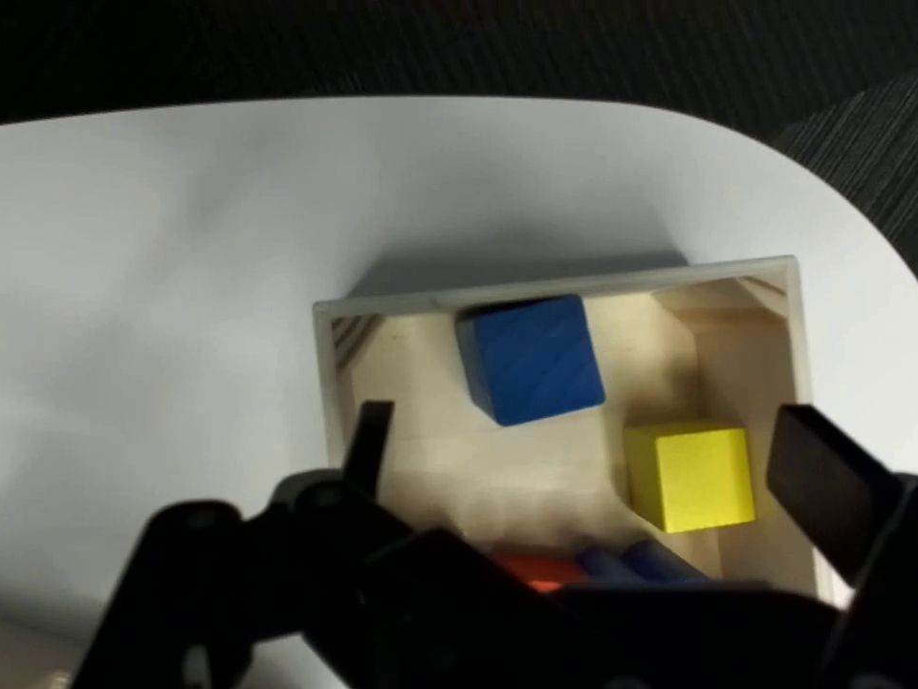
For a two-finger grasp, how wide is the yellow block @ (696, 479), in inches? 1.6 in
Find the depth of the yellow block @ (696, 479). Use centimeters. 22.3 cm
